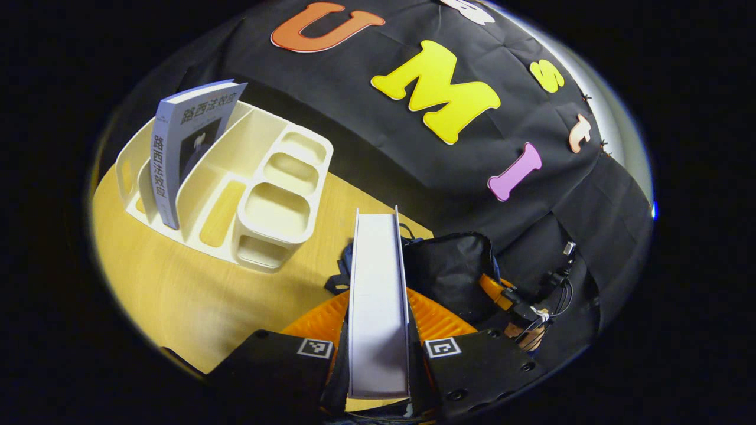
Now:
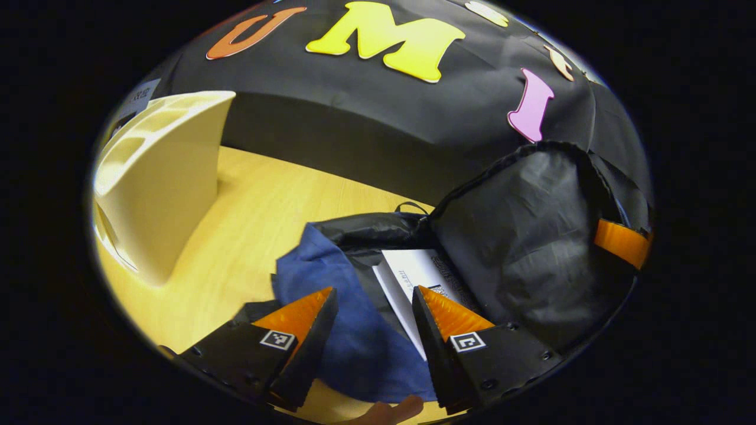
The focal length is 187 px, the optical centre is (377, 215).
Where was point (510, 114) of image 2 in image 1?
[491, 178]
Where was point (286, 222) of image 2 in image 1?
[337, 227]
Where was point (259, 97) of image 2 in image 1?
[321, 116]
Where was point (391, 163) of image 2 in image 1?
[397, 191]
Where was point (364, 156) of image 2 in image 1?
[382, 183]
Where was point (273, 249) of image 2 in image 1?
[333, 243]
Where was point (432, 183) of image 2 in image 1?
[418, 209]
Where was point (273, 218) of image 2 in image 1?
[329, 223]
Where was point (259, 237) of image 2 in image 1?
[326, 236]
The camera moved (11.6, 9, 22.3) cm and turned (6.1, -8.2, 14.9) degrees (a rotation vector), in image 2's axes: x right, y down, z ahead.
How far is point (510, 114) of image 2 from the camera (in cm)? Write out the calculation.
In image 1: (491, 178)
Lens distortion: too large to triangulate
Estimated depth ≈ 33.0 cm
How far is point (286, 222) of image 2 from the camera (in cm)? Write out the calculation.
In image 1: (337, 227)
Lens distortion: too large to triangulate
Estimated depth ≈ 25.1 cm
